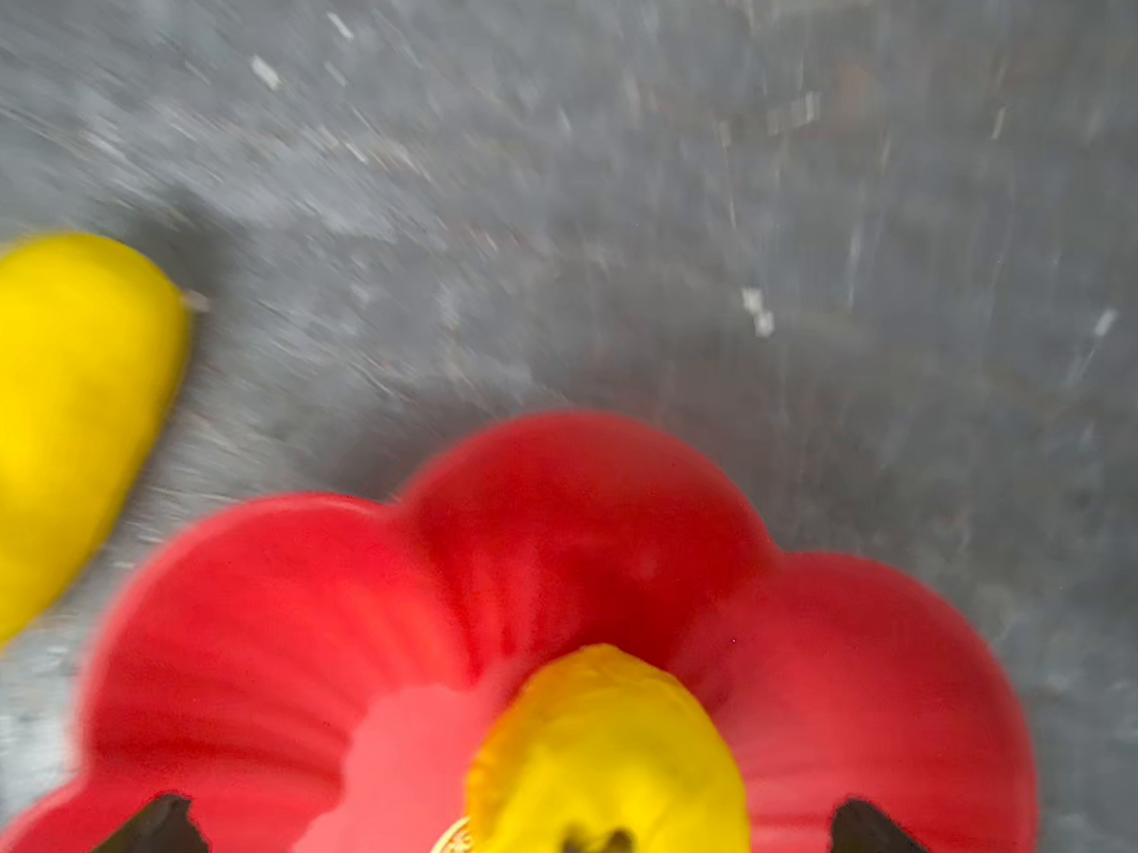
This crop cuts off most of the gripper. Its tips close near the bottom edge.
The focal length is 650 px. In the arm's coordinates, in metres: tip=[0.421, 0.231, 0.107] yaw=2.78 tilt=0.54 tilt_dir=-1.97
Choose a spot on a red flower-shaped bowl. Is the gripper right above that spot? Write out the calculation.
Red flower-shaped bowl: pixel (319, 644)
Where the gripper would land: (511, 712)
Offset right in the picture ≈ -0.051 m
Offset up in the picture ≈ 0.008 m
Picture right, in the arm's axes = (cos(yaw), sin(yaw)) = (cos(2.78), sin(2.78)) = (-0.935, 0.354)
Picture up, in the arm's axes = (-sin(yaw), cos(yaw)) = (-0.354, -0.935)
Move = offset right × picture right + offset up × picture up = -0.051 × (-0.935, 0.354) + 0.008 × (-0.354, -0.935) = (0.045, -0.026) m
New position = tip + move = (0.421, 0.231) + (0.045, -0.026) = (0.466, 0.205) m
Length of the move = √(0.045² + (-0.026)²) = 0.052 m
Lined up (within 0.02 m)? 0.052 ≥ 0.02, so no
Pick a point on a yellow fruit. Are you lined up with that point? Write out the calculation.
Yellow fruit: pixel (0, 421)
Where the gripper would land: (511, 712)
Offset right in the picture ≈ -0.121 m
Offset up in the picture ≈ 0.062 m
Picture right, in the arm's axes = (cos(yaw), sin(yaw)) = (cos(2.78), sin(2.78)) = (-0.935, 0.354)
Picture up, in the arm's axes = (-sin(yaw), cos(yaw)) = (-0.354, -0.935)
Move = offset right × picture right + offset up × picture up = -0.121 × (-0.935, 0.354) + 0.062 × (-0.354, -0.935) = (0.091, -0.101) m
New position = tip + move = (0.421, 0.231) + (0.091, -0.101) = (0.512, 0.130) m
Length of the move = √(0.091² + (-0.101)²) = 0.136 m
Lined up (within 0.02 m)? 0.136 ≥ 0.02, so no
